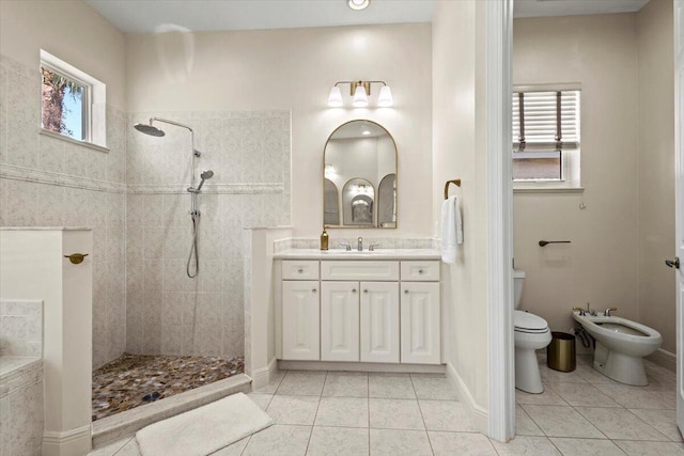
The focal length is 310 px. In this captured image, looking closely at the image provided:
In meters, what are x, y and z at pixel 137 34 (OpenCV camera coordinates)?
(-1.87, -1.77, 2.88)

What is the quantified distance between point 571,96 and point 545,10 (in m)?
0.73

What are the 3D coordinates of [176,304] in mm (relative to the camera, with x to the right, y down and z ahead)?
(-1470, 685, 2805)

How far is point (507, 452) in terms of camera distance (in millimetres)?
1518

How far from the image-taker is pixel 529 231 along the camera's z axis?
269 centimetres

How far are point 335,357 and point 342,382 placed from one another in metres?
0.18

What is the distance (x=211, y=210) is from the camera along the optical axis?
2.80m

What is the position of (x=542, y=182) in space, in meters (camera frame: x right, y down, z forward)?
(1.75, -0.40, 2.75)

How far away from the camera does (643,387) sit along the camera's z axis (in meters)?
2.10

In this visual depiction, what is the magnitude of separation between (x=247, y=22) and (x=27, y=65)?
1598 mm

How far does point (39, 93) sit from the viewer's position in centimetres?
210

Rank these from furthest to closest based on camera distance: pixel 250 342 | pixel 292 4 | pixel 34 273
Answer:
pixel 292 4, pixel 250 342, pixel 34 273

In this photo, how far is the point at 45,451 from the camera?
1463mm

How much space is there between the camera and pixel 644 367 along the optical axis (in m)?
2.36

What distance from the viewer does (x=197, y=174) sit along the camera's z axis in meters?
2.81

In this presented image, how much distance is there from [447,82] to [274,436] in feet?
8.33

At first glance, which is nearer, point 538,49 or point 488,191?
point 488,191

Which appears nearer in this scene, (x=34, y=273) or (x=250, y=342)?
(x=34, y=273)

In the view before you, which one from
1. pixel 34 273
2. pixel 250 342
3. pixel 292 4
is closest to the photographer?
pixel 34 273

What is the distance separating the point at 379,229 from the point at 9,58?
275 cm

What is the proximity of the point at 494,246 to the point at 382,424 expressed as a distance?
1.16 metres

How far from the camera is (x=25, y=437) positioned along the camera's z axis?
139 cm
